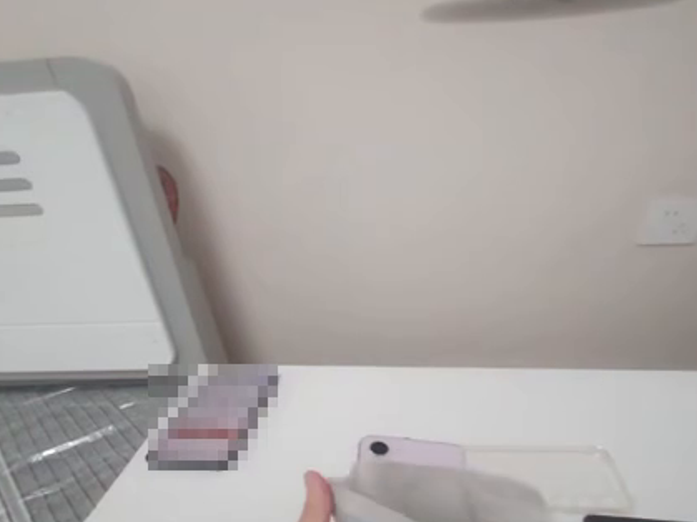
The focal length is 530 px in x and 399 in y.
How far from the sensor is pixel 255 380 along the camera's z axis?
526 mm

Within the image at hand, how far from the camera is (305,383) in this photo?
0.515 m

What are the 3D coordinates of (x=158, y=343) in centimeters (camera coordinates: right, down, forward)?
(-28.9, 16.7, 77.8)

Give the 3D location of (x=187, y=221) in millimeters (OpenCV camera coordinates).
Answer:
(-268, -83, 901)

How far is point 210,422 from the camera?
0.463 meters

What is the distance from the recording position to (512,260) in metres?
0.952

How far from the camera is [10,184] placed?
69.3 centimetres

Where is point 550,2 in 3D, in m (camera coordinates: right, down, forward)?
(0.239, -0.399, 0.707)

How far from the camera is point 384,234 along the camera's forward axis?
94.3cm

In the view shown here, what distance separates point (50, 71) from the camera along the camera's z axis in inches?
25.65

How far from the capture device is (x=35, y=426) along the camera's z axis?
0.739 m

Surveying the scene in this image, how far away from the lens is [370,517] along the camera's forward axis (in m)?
0.256
